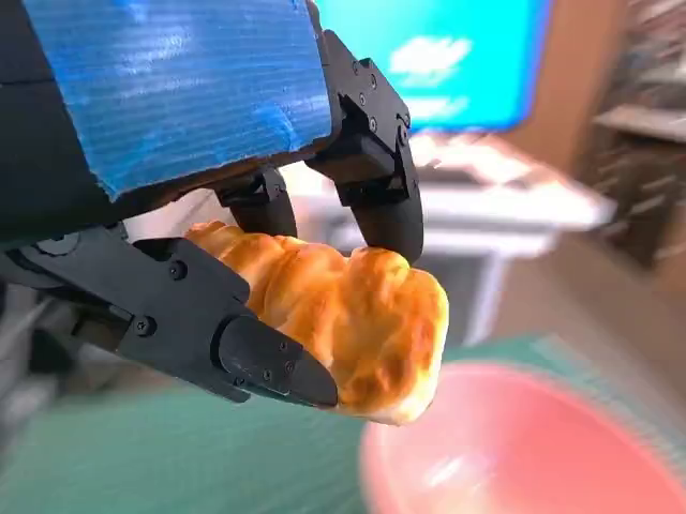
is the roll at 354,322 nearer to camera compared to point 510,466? Yes.
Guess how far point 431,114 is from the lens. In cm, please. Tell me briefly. Roughly 99.3 cm.
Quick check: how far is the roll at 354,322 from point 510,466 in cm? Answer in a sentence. It's about 25.8 cm.
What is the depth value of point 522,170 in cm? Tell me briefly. 104.8 cm.
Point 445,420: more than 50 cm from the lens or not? No.
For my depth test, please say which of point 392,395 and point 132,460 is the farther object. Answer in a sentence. Point 132,460 is the farther one.
